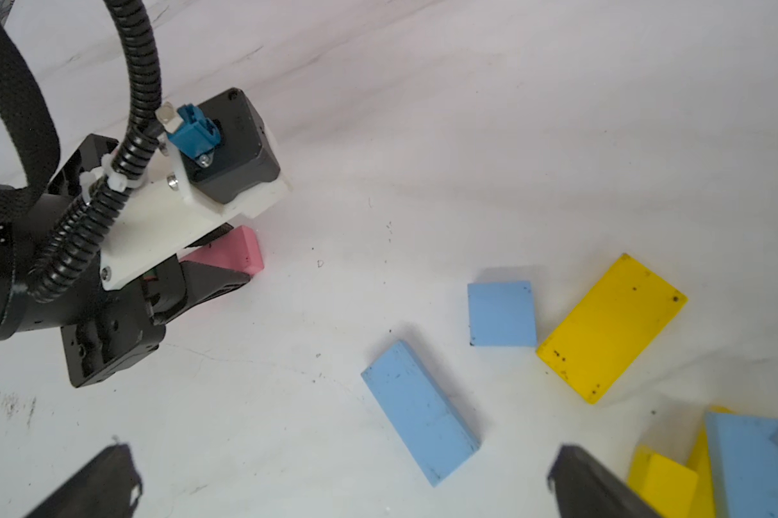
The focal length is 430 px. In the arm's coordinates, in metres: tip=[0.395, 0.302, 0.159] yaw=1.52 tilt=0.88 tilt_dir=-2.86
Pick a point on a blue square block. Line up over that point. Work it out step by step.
Blue square block: at (501, 314)
Where the gripper would land: (441, 436)
Gap right in the image: about 0.033 m
Gap up in the image: about 0.054 m
Image right, in the arm's axes = (cos(yaw), sin(yaw)) = (cos(1.52), sin(1.52)) = (0.051, 0.999)
Image up, in the arm's axes = (-sin(yaw), cos(yaw)) = (-0.999, 0.051)
Move = gap right * image right + gap up * image up = 0.033 * (0.051, 0.999) + 0.054 * (-0.999, 0.051) = (-0.052, 0.036) m
Goal = tip + move = (0.395, 0.302) + (-0.052, 0.036) = (0.343, 0.338) m
Distance to move = sqrt((-0.052)^2 + 0.036^2) = 0.063 m
Lined up to begin with (within 0.02 m)? 0.063 >= 0.02, so no
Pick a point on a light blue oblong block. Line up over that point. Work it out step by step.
Light blue oblong block: at (420, 412)
Where the gripper would land: (441, 436)
Gap right in the image: about -0.010 m
Gap up in the image: about 0.011 m
Image right, in the arm's axes = (cos(yaw), sin(yaw)) = (cos(1.52), sin(1.52)) = (0.051, 0.999)
Image up, in the arm's axes = (-sin(yaw), cos(yaw)) = (-0.999, 0.051)
Move = gap right * image right + gap up * image up = -0.010 * (0.051, 0.999) + 0.011 * (-0.999, 0.051) = (-0.011, -0.009) m
Goal = tip + move = (0.395, 0.302) + (-0.011, -0.009) = (0.384, 0.293) m
Distance to move = sqrt((-0.011)^2 + (-0.009)^2) = 0.014 m
Lined up to begin with (within 0.02 m)? 0.014 < 0.02, so yes
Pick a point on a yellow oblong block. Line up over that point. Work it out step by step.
Yellow oblong block: at (610, 326)
Where the gripper would land: (441, 436)
Gap right in the image: about 0.079 m
Gap up in the image: about 0.045 m
Image right, in the arm's axes = (cos(yaw), sin(yaw)) = (cos(1.52), sin(1.52)) = (0.051, 0.999)
Image up, in the arm's axes = (-sin(yaw), cos(yaw)) = (-0.999, 0.051)
Move = gap right * image right + gap up * image up = 0.079 * (0.051, 0.999) + 0.045 * (-0.999, 0.051) = (-0.041, 0.081) m
Goal = tip + move = (0.395, 0.302) + (-0.041, 0.081) = (0.354, 0.383) m
Distance to move = sqrt((-0.041)^2 + 0.081^2) = 0.091 m
Lined up to begin with (within 0.02 m)? 0.091 >= 0.02, so no
